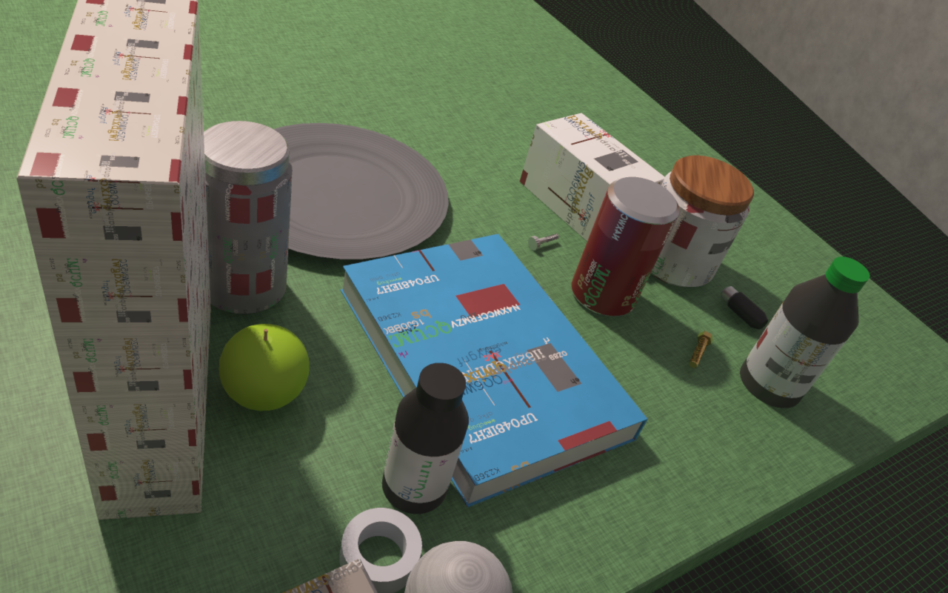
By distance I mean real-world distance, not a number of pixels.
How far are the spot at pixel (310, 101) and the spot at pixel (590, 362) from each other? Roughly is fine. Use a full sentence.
Measured point to point, the spot at pixel (310, 101) and the spot at pixel (590, 362) are 19 inches apart.
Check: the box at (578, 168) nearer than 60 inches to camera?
yes
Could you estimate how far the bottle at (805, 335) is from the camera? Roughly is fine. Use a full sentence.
The bottle at (805, 335) has a depth from the camera of 26 inches.
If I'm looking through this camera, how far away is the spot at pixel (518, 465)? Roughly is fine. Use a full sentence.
The image puts the spot at pixel (518, 465) at a depth of 22 inches.
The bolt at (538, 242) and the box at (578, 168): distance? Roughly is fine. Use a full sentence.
As the crow flies, the bolt at (538, 242) to the box at (578, 168) is 4 inches.
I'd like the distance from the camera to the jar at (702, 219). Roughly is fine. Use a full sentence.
The jar at (702, 219) appears at a camera distance of 29 inches.
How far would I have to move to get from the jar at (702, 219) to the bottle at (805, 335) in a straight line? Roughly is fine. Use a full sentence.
Measured in 3D, the distance from the jar at (702, 219) to the bottle at (805, 335) is 6 inches.
